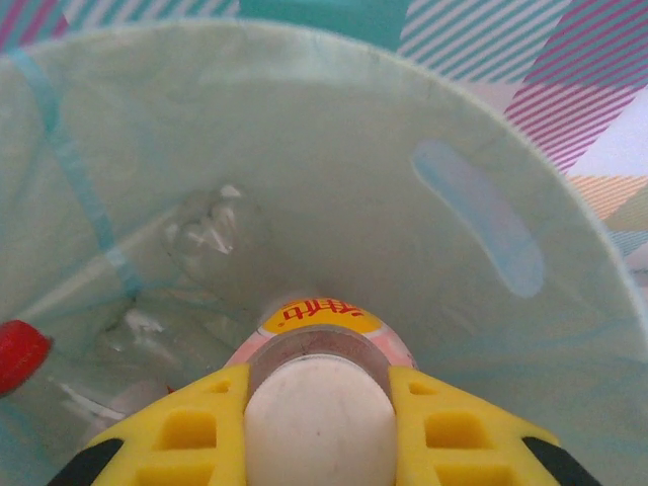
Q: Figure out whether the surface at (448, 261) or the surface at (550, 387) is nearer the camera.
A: The surface at (550, 387).
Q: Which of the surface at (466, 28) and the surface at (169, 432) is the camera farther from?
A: The surface at (466, 28).
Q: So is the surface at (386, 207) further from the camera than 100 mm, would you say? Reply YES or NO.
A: YES.
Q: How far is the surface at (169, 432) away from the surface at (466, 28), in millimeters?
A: 240 mm.
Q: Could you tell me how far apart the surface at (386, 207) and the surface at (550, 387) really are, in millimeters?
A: 123 mm.
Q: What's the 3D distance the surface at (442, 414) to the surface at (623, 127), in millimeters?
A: 326 mm.
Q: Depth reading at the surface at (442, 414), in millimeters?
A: 68 mm.
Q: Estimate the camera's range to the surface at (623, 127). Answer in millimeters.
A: 292 mm.
